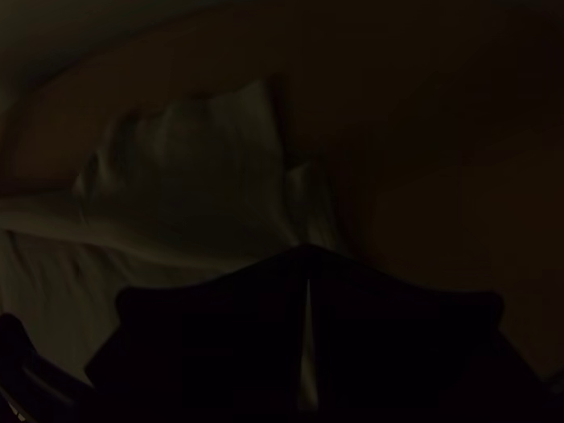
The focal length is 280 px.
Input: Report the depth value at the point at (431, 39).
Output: About 178 millimeters.
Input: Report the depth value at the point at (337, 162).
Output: About 187 millimeters.
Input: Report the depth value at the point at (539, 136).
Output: About 156 millimeters.
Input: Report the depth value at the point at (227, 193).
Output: About 167 millimeters.
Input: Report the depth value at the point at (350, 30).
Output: About 191 millimeters.
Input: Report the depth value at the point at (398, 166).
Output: About 179 millimeters.
